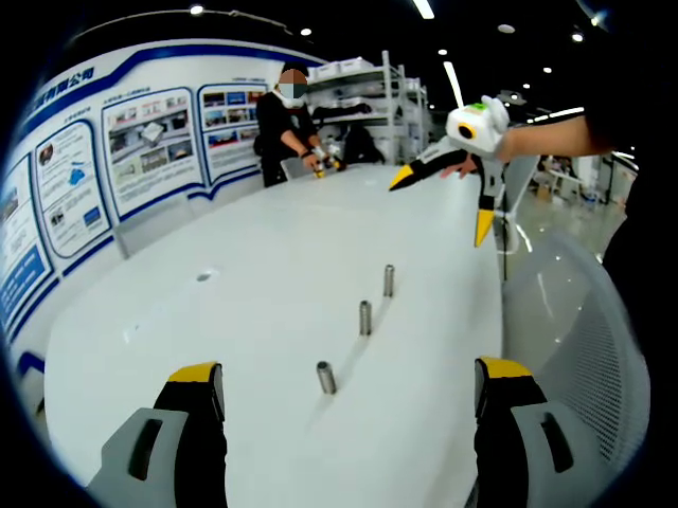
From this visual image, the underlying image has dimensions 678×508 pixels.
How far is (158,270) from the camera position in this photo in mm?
510

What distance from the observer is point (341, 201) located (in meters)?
0.87

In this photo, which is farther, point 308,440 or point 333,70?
point 333,70

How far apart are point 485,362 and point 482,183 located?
9.86 inches

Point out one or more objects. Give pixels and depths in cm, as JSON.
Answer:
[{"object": "person", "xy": [284, 121], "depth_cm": 132.9}]

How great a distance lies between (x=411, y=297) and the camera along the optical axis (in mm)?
365

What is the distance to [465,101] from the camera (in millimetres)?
3918

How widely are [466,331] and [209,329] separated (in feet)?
1.36

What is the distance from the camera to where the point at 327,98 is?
285.9cm

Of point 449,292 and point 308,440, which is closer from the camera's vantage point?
point 308,440

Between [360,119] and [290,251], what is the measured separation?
7.324 feet

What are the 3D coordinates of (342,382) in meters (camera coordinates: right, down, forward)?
(-0.003, 0.149, 0.243)

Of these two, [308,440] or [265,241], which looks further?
[265,241]

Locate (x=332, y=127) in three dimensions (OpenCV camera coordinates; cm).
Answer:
(-17.6, -181.6, 270.6)

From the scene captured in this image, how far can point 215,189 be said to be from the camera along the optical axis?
200.5 centimetres

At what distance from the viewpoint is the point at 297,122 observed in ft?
4.61

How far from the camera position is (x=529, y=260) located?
30.6 cm

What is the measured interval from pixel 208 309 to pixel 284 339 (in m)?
0.18
